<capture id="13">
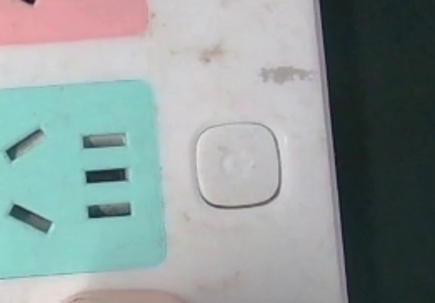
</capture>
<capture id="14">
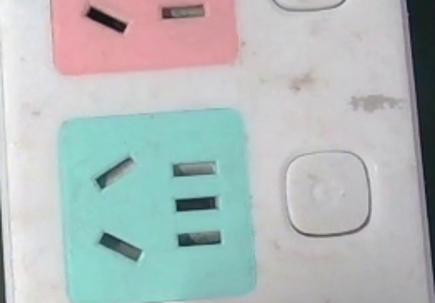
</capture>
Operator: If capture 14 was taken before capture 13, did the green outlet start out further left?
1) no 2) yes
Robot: 1) no
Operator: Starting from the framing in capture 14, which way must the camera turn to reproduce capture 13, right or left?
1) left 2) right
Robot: 2) right
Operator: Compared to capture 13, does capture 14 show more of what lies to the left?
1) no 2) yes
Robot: 2) yes
